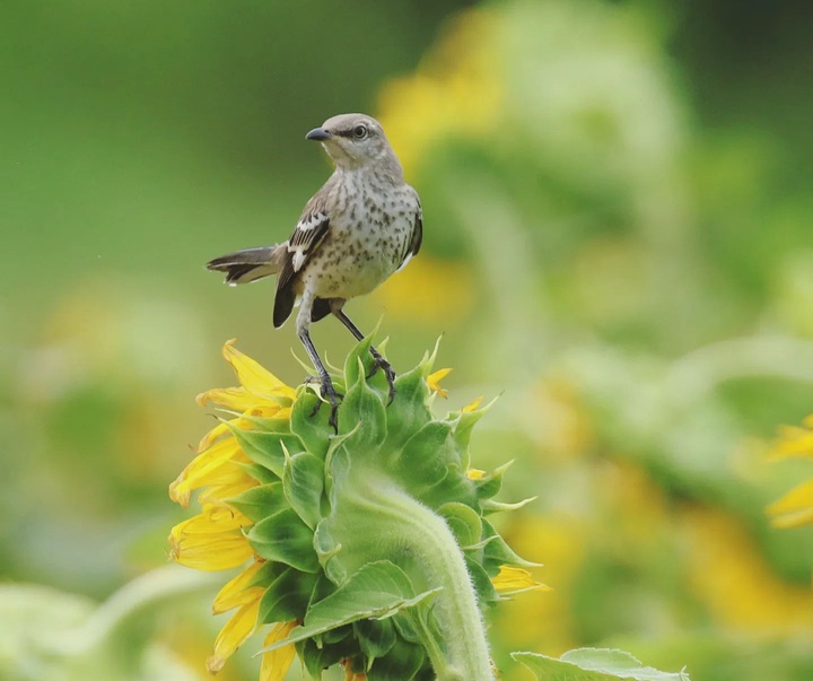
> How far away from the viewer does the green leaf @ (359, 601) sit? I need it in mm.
901 millimetres.
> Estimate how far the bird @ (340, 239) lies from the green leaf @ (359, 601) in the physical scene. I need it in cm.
27.0 centimetres.
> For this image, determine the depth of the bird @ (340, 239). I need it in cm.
112.3 centimetres.
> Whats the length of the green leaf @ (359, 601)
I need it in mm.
74 millimetres.
